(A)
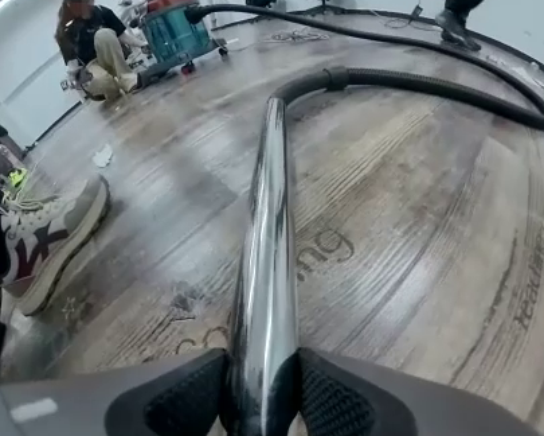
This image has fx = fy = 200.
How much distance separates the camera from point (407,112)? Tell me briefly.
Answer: About 0.335 m from the camera.
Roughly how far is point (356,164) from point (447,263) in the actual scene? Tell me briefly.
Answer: Somewhere around 0.162 m.
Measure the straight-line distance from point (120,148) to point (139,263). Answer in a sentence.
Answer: I get 0.434 m.
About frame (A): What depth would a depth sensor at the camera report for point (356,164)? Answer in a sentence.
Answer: That's 0.266 m.
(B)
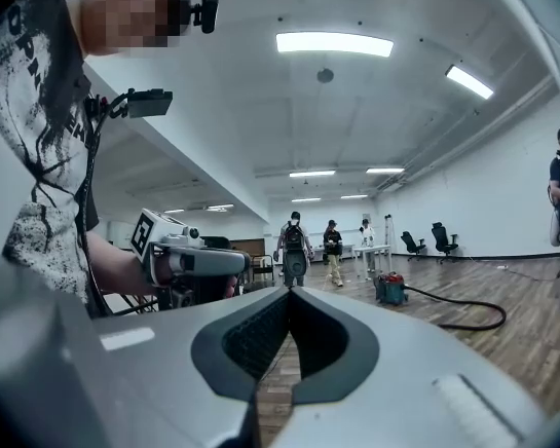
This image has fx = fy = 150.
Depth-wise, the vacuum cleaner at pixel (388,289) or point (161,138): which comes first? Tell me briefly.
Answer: point (161,138)
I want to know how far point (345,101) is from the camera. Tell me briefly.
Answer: Close to 2.389 m.
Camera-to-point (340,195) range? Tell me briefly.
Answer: About 5.813 m from the camera.
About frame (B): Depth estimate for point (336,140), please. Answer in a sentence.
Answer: Point (336,140) sits about 3.482 m away.
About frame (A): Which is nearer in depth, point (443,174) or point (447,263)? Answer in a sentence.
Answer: It looks like point (447,263) is nearer.
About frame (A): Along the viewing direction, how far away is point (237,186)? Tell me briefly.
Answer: Close to 0.282 m.
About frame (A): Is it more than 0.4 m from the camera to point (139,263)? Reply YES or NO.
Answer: NO
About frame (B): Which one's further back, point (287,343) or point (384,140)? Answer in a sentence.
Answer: Point (384,140), it's more distant.
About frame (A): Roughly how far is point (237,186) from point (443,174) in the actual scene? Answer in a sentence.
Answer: That's roughly 0.278 m.
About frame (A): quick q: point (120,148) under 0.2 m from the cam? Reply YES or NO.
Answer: NO
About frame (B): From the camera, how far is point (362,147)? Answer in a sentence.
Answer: Point (362,147) sits about 3.684 m away.
